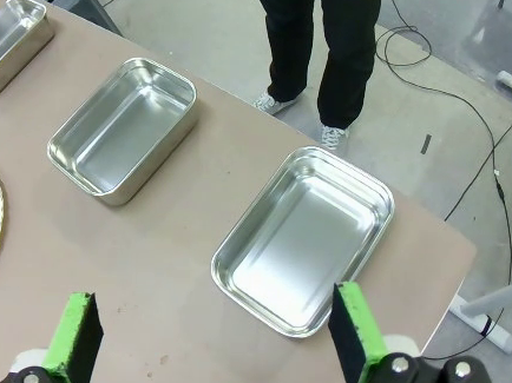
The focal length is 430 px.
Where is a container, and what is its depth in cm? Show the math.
Pixel: (304, 240)
Opposite edges: (251, 203), (355, 275)
Size in the image = sqrt((355 - 251)^2 + (275 - 203)^2) = 126 px
Physical size ≈ 13.3 cm
Distance = focal length * physical size / size in the image = 430 * 13.3 / 126 = 45.4 cm
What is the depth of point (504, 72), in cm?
139.2
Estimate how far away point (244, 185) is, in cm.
50.3
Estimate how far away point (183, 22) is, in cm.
191.3
